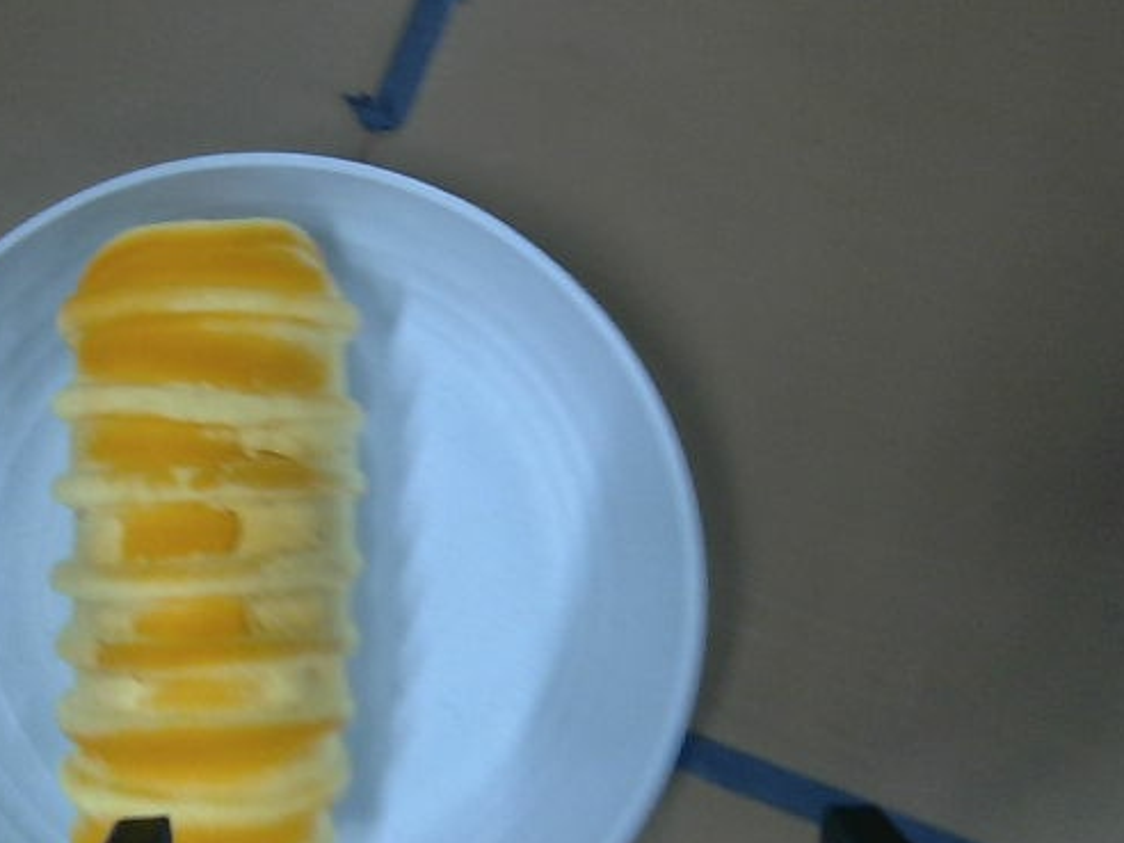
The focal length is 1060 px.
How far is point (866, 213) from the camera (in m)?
0.251
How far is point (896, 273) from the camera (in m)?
0.250
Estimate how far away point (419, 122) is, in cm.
26.0
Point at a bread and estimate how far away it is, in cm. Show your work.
Pixel: (204, 563)
Edges: (60, 564), (357, 564)
Size in the image = 357 − 60 = 297 px
True size ≈ 6.3 cm
Depth = focal length × true size ÷ size in the image = 1060 × 6.3 ÷ 297 = 22.5 cm
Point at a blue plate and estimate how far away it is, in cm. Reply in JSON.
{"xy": [579, 588], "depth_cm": 25.0}
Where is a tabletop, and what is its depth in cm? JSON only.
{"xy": [864, 197], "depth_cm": 25.1}
